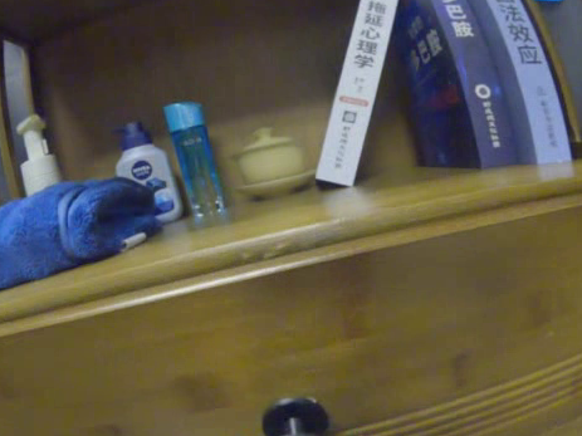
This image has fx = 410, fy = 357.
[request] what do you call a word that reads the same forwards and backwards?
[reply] a palindrome
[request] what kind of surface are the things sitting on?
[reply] they're on a shiny, yellowish-brown wooden shelf.
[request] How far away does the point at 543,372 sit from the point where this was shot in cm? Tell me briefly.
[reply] Somewhere near 16.9 cm.
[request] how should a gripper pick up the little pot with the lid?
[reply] grip it gently around the body and keep it upright so the loose-looking lid doesn't slide off.
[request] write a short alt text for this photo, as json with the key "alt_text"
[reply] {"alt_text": "a tilted view of a wooden shelf holding a blue cloth, some bottles, a small lidded bowl and a few books"}
